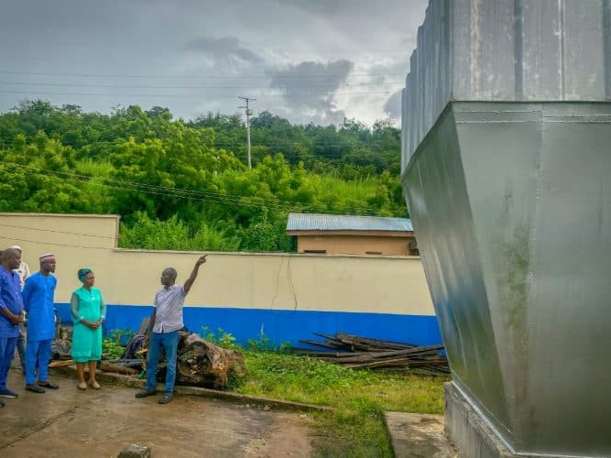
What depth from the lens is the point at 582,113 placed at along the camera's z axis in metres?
3.27

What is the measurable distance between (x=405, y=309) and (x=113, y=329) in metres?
6.59

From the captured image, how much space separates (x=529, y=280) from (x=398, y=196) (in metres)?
23.4

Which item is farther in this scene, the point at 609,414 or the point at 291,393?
the point at 291,393

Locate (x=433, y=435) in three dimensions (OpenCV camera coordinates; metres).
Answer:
(1.45, 2.33, 6.33)

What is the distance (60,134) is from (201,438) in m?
29.0

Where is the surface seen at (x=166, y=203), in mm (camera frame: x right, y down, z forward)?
(-5575, -1009, 22205)

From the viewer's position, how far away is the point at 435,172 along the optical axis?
4.25 meters

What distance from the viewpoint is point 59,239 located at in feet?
41.8

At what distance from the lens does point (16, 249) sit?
254 inches

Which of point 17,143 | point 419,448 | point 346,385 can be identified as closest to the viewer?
point 419,448

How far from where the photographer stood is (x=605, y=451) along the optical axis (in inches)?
143

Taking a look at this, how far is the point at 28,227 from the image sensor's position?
1271cm

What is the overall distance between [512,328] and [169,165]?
67.1 ft

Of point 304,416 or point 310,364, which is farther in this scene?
point 310,364

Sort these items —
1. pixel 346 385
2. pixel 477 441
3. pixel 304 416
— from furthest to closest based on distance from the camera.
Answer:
pixel 346 385, pixel 304 416, pixel 477 441

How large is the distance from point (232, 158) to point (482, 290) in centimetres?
2332

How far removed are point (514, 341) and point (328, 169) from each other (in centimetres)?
3126

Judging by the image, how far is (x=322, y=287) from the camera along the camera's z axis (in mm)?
12716

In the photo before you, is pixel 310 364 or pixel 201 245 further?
pixel 201 245

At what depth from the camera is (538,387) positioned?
11.5 ft

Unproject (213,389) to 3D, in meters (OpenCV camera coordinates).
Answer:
(-1.30, 2.28, 7.87)

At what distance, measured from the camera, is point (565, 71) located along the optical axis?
130 inches
